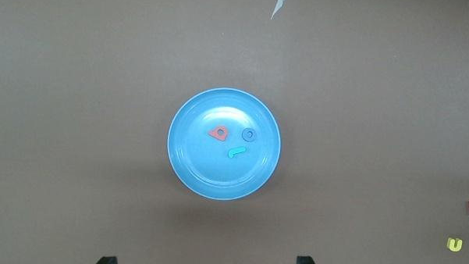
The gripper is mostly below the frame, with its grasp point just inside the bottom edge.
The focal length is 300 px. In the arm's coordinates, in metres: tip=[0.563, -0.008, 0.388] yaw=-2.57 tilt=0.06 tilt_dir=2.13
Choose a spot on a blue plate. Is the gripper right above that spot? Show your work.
Blue plate: pixel (223, 137)
Going straight down, the gripper lands at: (221, 150)
Gap right in the image ~ 0.004 m
Gap up in the image ~ 0.023 m
Image right, in the arm's axes = (cos(yaw), sin(yaw)) = (cos(-2.57), sin(-2.57)) = (-0.841, -0.541)
Image up, in the arm's axes = (-sin(yaw), cos(yaw)) = (0.541, -0.841)
Move = gap right * image right + gap up * image up = 0.004 * (-0.841, -0.541) + 0.023 * (0.541, -0.841) = (0.009, -0.022) m
Target = tip + move = (0.563, -0.008) + (0.009, -0.022) = (0.572, -0.030) m
Length of the move = sqrt(0.009**2 + (-0.022)**2) = 0.024 m
Lined up (within 0.02 m)? 0.024 >= 0.02, so no
